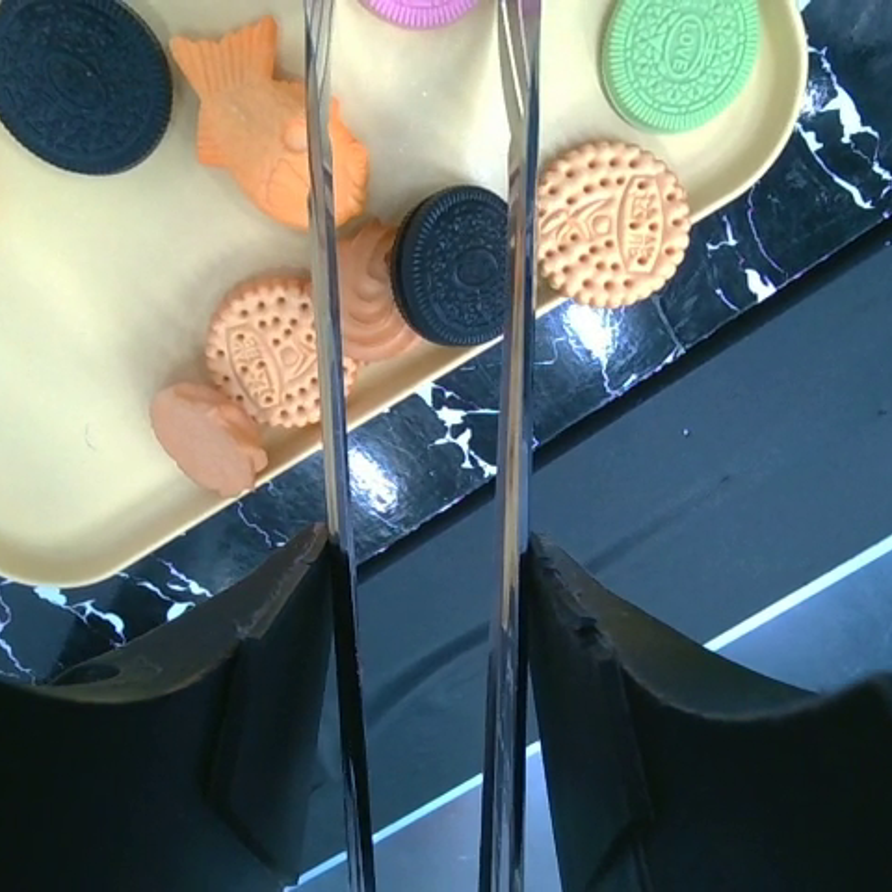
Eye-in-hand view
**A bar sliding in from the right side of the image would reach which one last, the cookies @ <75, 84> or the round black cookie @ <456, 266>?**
the cookies

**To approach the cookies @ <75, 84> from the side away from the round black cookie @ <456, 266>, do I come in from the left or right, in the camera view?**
left

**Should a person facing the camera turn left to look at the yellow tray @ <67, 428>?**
no

